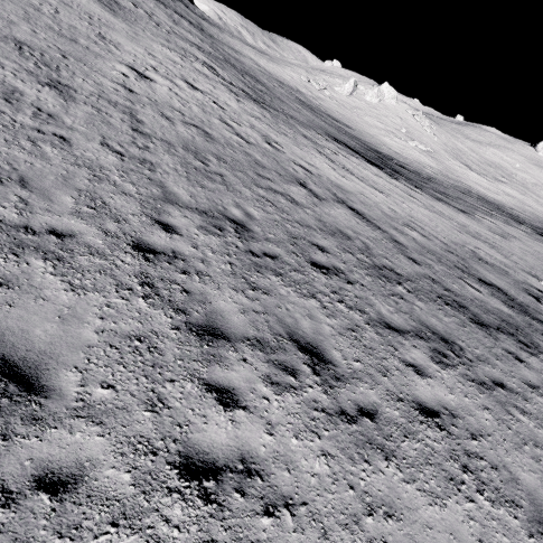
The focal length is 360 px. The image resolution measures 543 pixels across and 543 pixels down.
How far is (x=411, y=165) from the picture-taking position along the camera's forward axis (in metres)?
37.7

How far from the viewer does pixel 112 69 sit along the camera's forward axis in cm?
1516

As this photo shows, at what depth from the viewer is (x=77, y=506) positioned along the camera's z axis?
128 inches

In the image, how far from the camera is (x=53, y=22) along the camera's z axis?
16616mm

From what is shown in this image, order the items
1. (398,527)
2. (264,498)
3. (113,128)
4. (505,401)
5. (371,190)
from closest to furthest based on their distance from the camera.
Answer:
(264,498), (398,527), (505,401), (113,128), (371,190)

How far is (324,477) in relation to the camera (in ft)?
14.3

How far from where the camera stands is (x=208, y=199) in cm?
941

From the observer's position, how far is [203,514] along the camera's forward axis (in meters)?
3.55

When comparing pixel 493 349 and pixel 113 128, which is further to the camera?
pixel 113 128

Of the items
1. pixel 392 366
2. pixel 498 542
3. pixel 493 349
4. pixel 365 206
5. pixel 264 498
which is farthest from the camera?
pixel 365 206

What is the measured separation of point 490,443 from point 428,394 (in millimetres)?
1251

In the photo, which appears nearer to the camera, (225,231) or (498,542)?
(498,542)

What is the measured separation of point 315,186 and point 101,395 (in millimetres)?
11737

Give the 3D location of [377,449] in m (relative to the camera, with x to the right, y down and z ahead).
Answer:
(1.53, 2.55, 4.99)

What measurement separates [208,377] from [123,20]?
1050 inches

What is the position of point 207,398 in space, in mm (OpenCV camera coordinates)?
(-824, 1654, 4669)

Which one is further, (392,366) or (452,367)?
(452,367)

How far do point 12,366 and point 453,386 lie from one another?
7219mm

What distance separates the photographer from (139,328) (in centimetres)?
520

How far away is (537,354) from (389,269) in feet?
15.6

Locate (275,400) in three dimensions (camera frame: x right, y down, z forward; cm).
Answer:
(7, 183, 505)

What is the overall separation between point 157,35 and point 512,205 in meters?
42.5

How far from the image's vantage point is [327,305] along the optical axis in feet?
24.9
